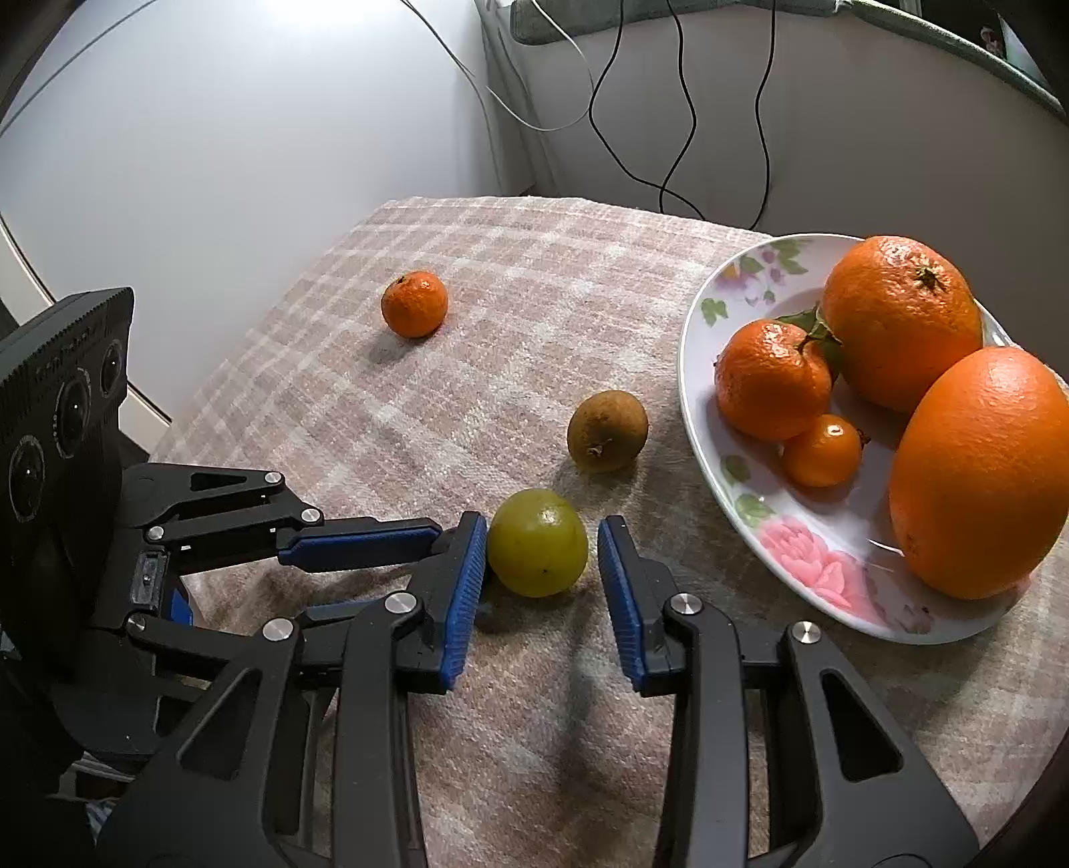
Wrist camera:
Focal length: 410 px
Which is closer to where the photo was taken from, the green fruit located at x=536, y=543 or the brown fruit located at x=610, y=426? the green fruit
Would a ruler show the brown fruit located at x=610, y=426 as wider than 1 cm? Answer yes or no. yes
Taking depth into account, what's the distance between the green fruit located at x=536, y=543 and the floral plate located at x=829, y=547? ~8.8 cm
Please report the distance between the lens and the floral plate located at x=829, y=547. ~9.4 cm
